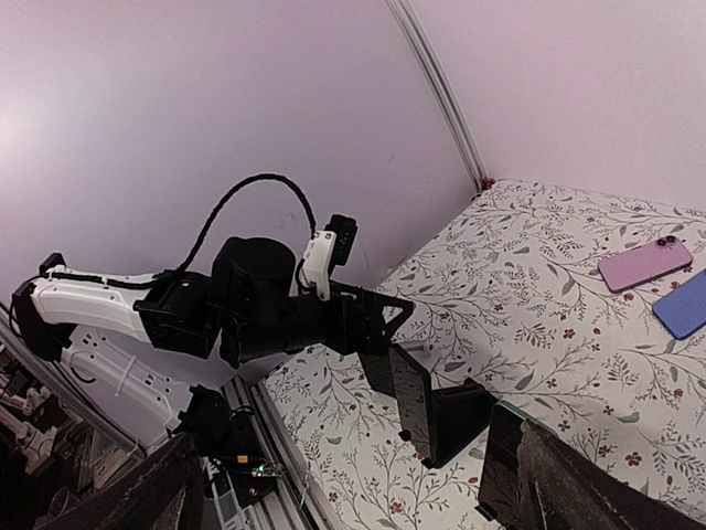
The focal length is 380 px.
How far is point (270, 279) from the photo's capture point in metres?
0.31

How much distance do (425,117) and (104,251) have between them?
2.353 ft

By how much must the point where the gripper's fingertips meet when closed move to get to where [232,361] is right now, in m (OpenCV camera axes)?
(-0.126, 0.049, 0.269)

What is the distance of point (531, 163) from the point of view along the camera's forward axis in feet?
2.40

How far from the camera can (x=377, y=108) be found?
74.2 centimetres

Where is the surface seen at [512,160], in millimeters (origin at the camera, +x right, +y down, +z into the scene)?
(355, -229, 775)

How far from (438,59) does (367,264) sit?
0.49 meters

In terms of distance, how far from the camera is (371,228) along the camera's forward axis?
0.81m

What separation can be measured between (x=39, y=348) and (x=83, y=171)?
1.022 feet

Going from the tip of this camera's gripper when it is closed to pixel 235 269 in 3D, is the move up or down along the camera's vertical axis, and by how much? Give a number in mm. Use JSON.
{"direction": "up", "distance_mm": 46}

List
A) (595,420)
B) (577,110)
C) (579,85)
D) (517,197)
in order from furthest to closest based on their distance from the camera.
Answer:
1. (517,197)
2. (577,110)
3. (579,85)
4. (595,420)

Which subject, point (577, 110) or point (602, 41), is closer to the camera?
point (602, 41)

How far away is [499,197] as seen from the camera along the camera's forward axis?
30.92 inches

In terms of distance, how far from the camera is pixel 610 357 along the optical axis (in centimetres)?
37.8

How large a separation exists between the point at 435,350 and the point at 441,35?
62.8 centimetres

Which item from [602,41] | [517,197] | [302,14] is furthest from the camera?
[517,197]

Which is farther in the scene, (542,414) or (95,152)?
(95,152)

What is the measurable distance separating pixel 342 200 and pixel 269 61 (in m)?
0.31

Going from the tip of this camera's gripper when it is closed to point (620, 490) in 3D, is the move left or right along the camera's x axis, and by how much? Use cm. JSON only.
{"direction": "right", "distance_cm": 5.3}

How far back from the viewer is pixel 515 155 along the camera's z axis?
2.477 ft

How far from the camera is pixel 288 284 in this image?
32.1 cm

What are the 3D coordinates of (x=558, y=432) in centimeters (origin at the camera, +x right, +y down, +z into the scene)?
(22.9, 19.0, 34.9)

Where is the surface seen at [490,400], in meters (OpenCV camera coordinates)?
(0.168, 0.170, 0.424)

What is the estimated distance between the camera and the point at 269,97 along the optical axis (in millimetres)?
637

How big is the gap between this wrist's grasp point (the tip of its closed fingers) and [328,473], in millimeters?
436

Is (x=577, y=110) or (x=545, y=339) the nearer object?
(x=545, y=339)

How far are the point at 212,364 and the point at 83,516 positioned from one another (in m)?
0.73
